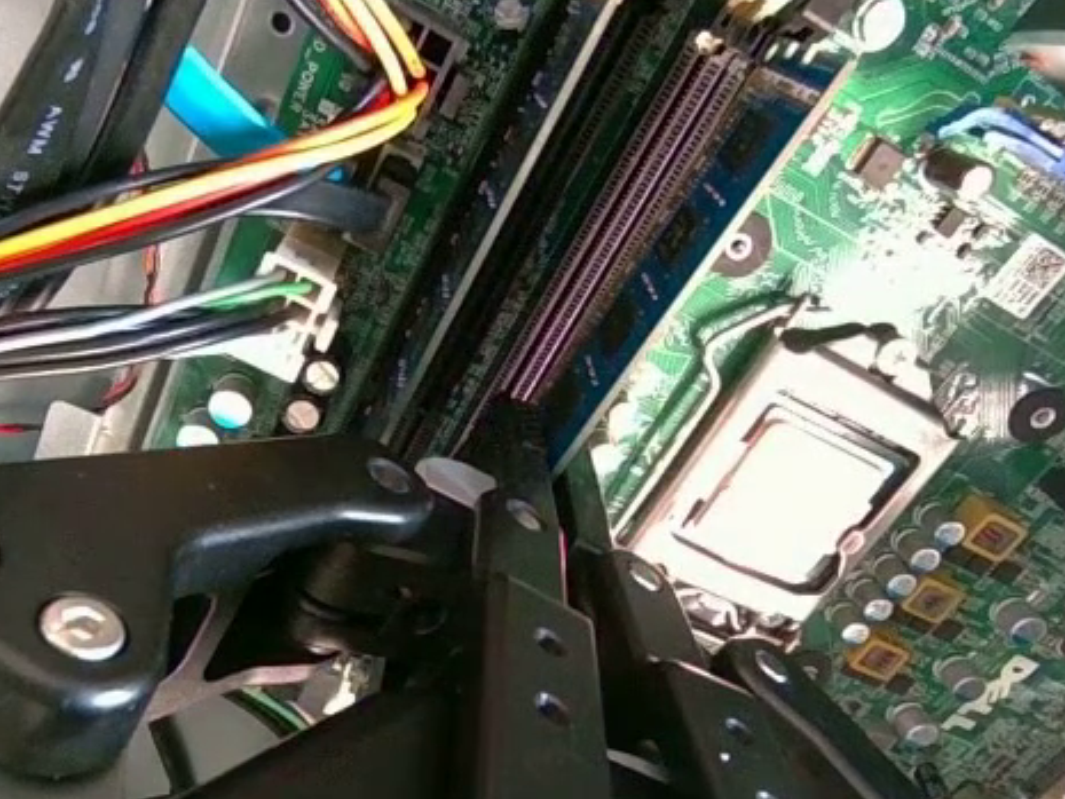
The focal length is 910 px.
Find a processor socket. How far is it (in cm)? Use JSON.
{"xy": [821, 449], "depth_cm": 17.6}
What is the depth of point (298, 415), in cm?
16.3
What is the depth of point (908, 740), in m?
0.219
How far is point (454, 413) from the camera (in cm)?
16.9
